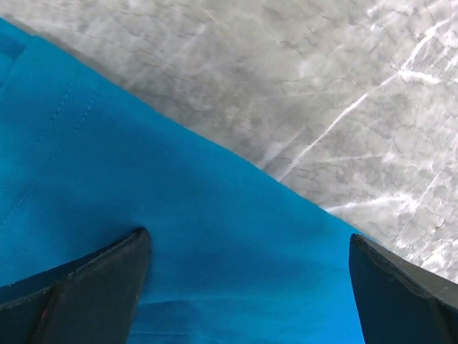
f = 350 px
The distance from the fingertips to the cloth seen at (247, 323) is 7.7 cm.
